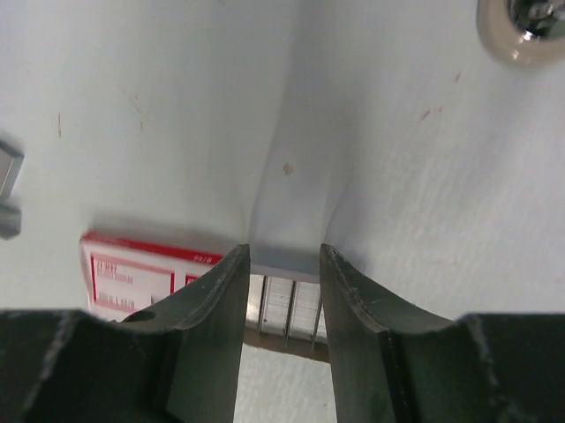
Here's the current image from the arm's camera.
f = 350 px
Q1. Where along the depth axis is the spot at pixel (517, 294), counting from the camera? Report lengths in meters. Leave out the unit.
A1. 0.144

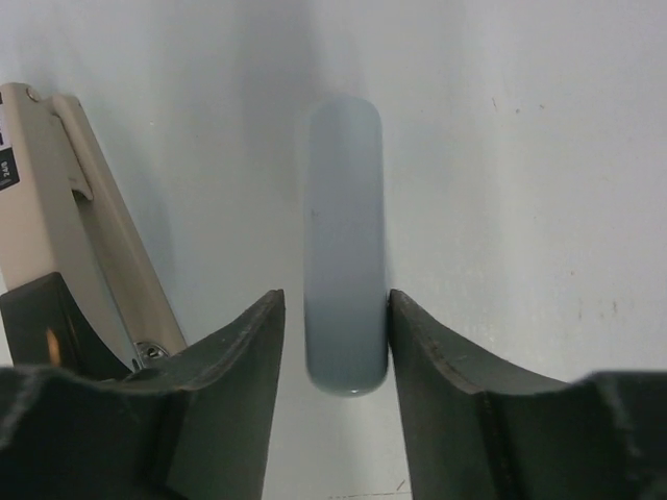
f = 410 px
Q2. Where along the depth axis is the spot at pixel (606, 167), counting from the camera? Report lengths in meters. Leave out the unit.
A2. 0.170

